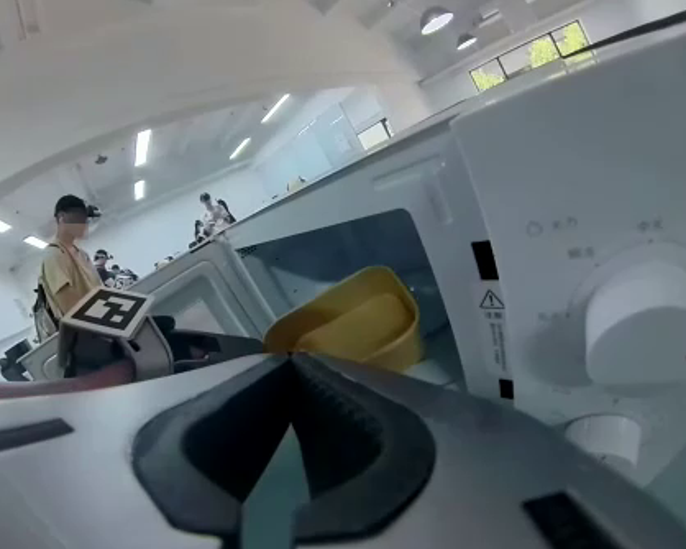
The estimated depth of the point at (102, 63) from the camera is 950 mm.
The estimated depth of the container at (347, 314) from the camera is 286 mm.
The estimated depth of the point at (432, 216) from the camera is 121 mm.
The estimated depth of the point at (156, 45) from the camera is 1238 mm.
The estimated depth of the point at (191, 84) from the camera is 1542 mm.
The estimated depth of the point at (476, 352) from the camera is 157 mm.
